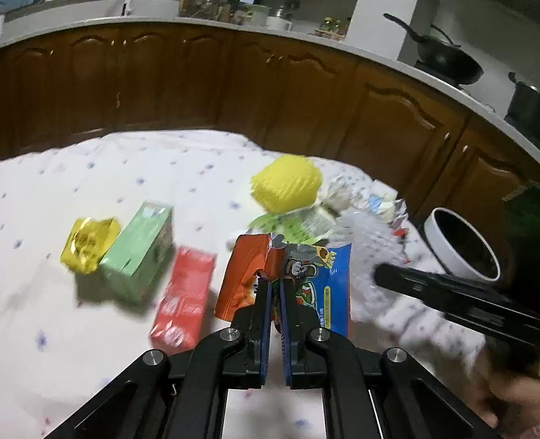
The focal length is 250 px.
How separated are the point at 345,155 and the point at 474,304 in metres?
0.918

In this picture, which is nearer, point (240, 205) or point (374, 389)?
point (374, 389)

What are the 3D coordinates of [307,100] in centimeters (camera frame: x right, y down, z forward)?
(16.6, -52.5, 101.0)

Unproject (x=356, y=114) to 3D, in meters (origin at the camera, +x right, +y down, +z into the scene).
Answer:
(0.328, -0.400, 0.851)

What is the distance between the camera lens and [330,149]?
99.9cm

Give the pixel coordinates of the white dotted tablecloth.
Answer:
[42,322]

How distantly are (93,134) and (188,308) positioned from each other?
1.468 metres

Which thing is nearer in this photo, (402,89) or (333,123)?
(402,89)

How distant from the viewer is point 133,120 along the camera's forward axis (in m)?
1.242

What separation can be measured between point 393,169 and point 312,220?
2.149 feet

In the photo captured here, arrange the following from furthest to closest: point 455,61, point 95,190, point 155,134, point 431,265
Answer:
1. point 455,61
2. point 155,134
3. point 431,265
4. point 95,190

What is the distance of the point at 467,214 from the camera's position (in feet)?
2.030

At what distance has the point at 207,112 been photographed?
1.536 meters

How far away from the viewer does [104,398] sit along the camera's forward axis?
0.151 ft

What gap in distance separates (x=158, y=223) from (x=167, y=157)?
21.0 centimetres

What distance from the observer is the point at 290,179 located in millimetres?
306

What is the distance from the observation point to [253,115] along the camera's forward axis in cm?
132.4

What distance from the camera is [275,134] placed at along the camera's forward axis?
1.234 metres
